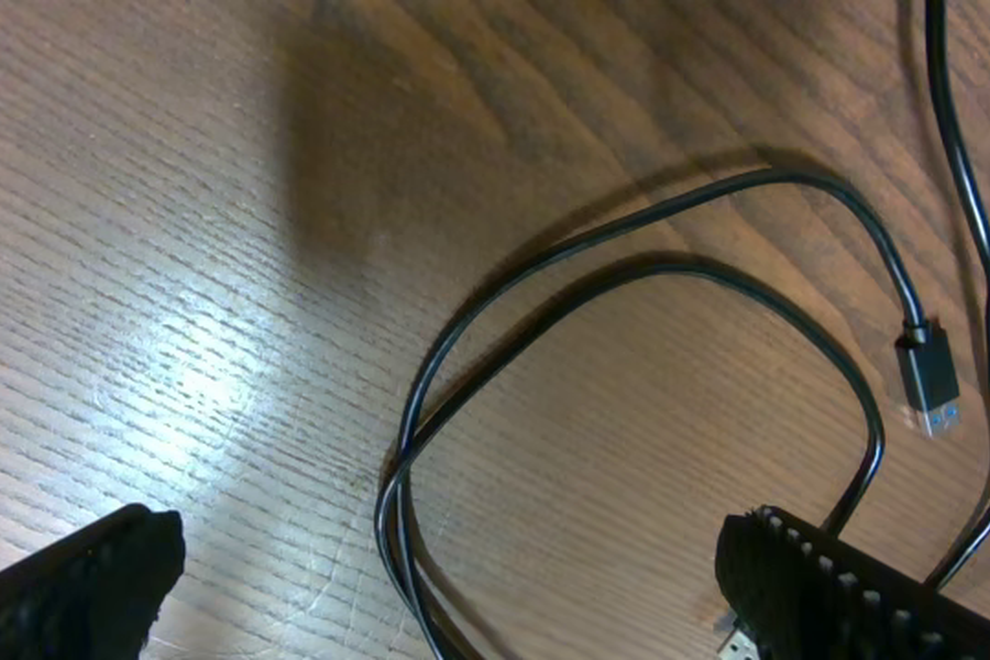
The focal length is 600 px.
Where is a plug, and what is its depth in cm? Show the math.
Position in the image: (923, 345)
Edges: (904, 385), (955, 372)
Span in pixels = √((955 - 904)² + (385 - 372)²) = 53 px
Real span ≈ 1.7 cm
Distance from the camera = focal length · real span / span in pixels = 600 · 1.7 / 53 = 19.2 cm
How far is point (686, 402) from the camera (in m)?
0.198
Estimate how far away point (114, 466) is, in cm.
17.7
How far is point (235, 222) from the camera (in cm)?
16.1
